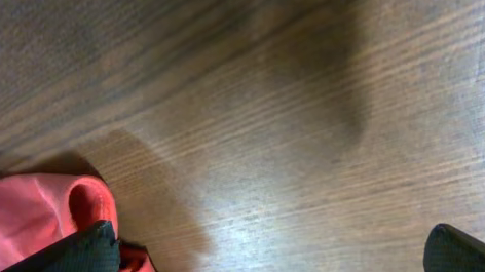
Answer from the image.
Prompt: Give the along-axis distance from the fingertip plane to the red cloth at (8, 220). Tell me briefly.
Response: 0.077 meters in the pointing direction.

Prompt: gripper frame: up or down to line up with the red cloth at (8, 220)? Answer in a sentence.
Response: Shift down.

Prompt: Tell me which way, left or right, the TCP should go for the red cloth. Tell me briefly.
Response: Should be left.

